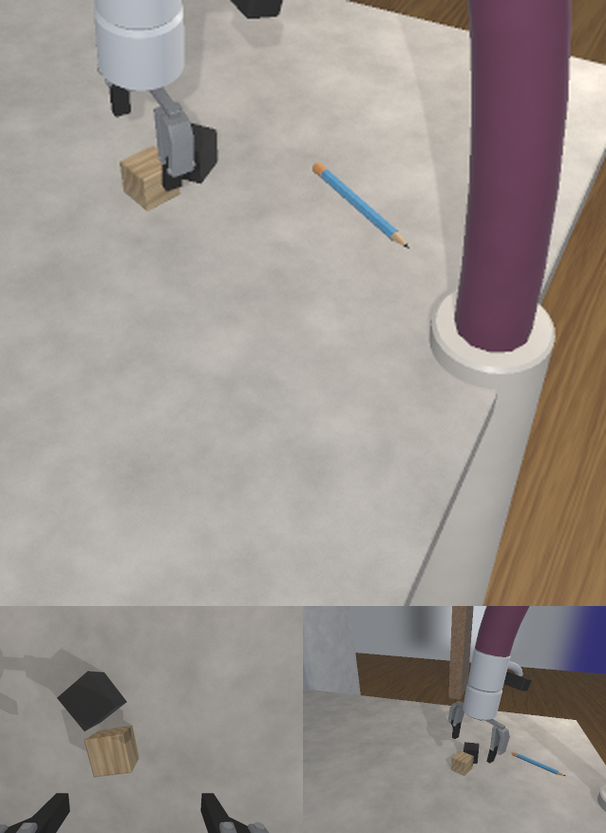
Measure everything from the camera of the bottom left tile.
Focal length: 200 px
Please estimate how far the block at <112, 751> lies from the surface at <161, 750>.
Answer:
5.2 centimetres
What is the depth value of the surface at <171, 749>?
Answer:
19.8 centimetres
Tell me the distance from the viewpoint to the surface at <161, 750>.
Answer:
20.0 centimetres
what is distance of the block at <112, 751> to the camera
Answer:
17.0 centimetres
